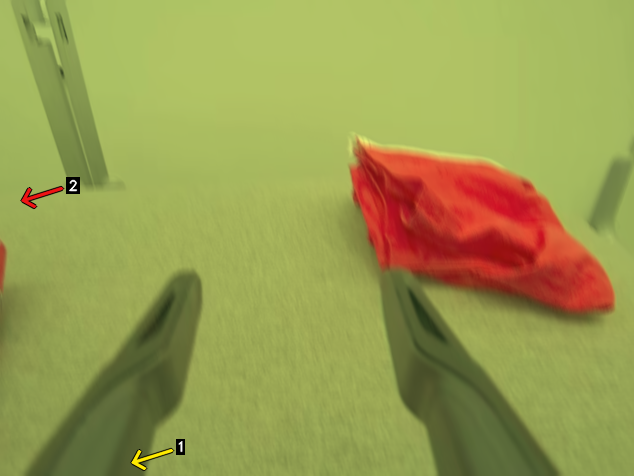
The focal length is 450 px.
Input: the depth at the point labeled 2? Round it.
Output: It's about 16 inches away.
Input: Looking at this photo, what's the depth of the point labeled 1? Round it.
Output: Around 3 inches.
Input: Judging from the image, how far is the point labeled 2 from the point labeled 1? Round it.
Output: It comes to 17 inches.
